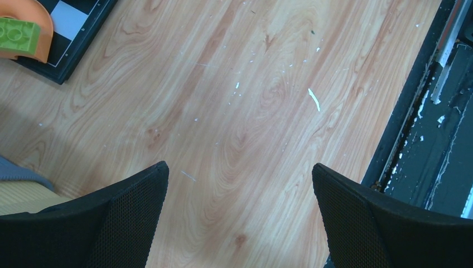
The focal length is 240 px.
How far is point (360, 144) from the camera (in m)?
0.332
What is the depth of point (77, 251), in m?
0.068
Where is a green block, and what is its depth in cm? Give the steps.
Position in the image: (20, 32)
Endpoints: (16, 52), (20, 20)
Apparent size = sqrt((20 - 16)^2 + (52 - 20)^2) = 32 px
Actual size ≈ 3.4 cm
Depth = focal length * actual size / apparent size = 240 * 3.4 / 32 = 25.5 cm
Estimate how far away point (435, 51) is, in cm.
36.2
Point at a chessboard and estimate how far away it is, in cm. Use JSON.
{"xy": [79, 16], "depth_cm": 28.1}
